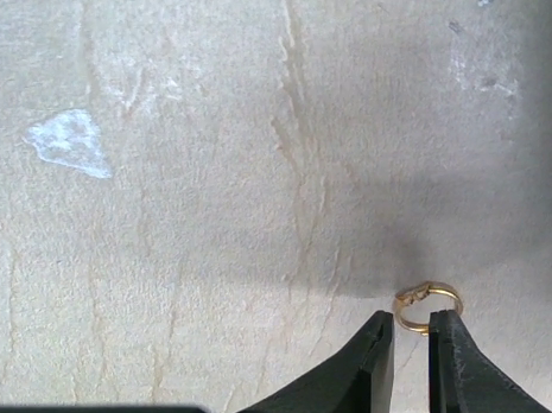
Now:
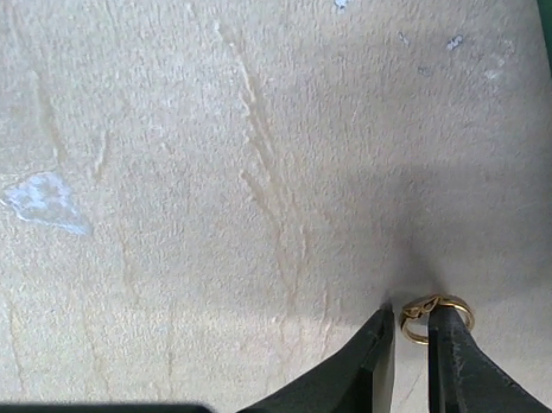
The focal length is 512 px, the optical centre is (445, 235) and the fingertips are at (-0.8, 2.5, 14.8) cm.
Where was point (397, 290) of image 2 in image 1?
[406, 250]
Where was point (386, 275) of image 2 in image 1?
[398, 233]
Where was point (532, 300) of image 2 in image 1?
[531, 264]
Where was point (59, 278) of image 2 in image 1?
[71, 225]
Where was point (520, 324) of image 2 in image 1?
[519, 288]
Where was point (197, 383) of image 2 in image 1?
[197, 347]
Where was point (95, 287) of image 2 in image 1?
[107, 237]
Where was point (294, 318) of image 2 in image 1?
[304, 276]
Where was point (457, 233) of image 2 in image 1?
[469, 191]
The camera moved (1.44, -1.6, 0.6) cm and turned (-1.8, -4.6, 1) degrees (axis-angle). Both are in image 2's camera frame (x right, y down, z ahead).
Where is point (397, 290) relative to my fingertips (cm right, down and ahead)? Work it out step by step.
In image 1: (406, 250)
Lens distortion: small
Without the rotation = (406, 250) rotated by (1.8, 4.6, -1) degrees = (447, 234)
Disparity in y = 234 - 290 = -56 px
Pixels from centre = 234 - 235 = -1 px
Depth = (focal length * move down - pixels from centre * move ahead) / disparity = (512 * (-1.6) - (-1) * 0.6) / (-56) = (-819.2 - (-0.6)) / (-56) = -818.6 / (-56) = 14.6 cm
Right of the camera = (x - centre x) * depth / focal length = (397 - 445) * 14.6 / 512 = -1.4 cm
Down from the camera = (y - centre y) * depth / focal length = (290 - 235) * 14.6 / 512 = 1.6 cm
Offset = (right, down, depth) - fingertips = (-1.4, 1.6, 14.6) - (-0.8, 2.5, 14.8) = (-0.6, -0.9, -0.2) cm
Would the fingertips close on that exact spot? maybe
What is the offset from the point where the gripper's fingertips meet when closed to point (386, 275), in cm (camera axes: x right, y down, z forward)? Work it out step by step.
In image 1: (398, 233)
Lens distortion: small
Without the rotation = (398, 233) rotated by (1.8, 4.6, -1) degrees = (439, 217)
Disparity in y = 217 - 275 = -58 px
Pixels from centre = 217 - 235 = -18 px
Depth = (focal length * move down - pixels from centre * move ahead) / disparity = (512 * (-1.6) - (-18) * 0.6) / (-58) = (-819.2 - (-10.8)) / (-58) = -808.4 / (-58) = 13.9 cm
Right of the camera = (x - centre x) * depth / focal length = (386 - 445) * 13.9 / 512 = -1.6 cm
Down from the camera = (y - centre y) * depth / focal length = (275 - 235) * 13.9 / 512 = 1.1 cm
Offset = (right, down, depth) - fingertips = (-1.6, 1.1, 13.9) - (-0.8, 2.5, 14.8) = (-0.8, -1.4, -0.9) cm
Would the fingertips close on that exact spot? maybe
